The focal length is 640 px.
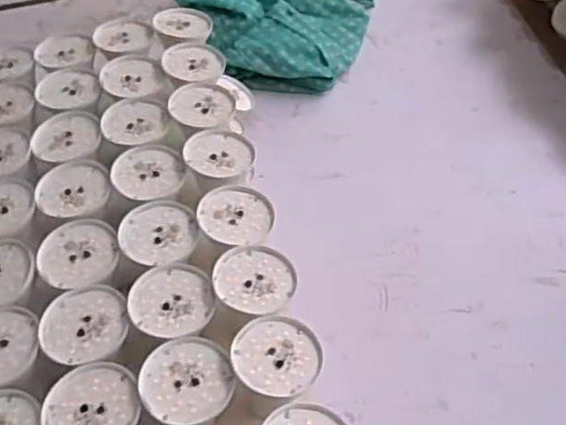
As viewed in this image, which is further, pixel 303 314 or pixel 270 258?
pixel 303 314

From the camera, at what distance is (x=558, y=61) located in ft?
2.882

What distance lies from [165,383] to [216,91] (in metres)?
0.306

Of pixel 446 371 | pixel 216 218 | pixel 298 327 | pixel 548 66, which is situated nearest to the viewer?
pixel 298 327

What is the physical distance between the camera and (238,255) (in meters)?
0.522

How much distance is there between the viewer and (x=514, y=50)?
2.943 feet

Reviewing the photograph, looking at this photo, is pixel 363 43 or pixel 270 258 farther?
pixel 363 43

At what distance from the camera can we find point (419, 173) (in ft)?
2.577

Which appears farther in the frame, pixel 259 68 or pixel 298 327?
pixel 259 68

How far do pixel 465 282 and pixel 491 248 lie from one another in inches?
2.08

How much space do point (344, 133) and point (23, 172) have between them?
40.1 cm

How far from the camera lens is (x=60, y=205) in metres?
0.564

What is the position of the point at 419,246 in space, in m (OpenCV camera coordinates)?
(0.154, 0.037, 0.727)

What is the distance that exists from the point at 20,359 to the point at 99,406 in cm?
7.7

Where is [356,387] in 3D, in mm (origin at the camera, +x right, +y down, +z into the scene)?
(70, 167, 628)

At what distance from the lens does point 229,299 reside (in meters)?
0.495

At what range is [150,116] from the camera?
0.627 m

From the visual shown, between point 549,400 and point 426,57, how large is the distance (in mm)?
505

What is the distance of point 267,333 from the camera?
1.582ft

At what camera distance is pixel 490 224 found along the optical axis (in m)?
0.733

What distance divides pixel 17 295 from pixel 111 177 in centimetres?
12.8

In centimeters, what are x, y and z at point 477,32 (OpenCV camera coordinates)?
(28.8, -26.7, 93.6)

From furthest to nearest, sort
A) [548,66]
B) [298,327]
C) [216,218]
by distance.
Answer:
[548,66]
[216,218]
[298,327]
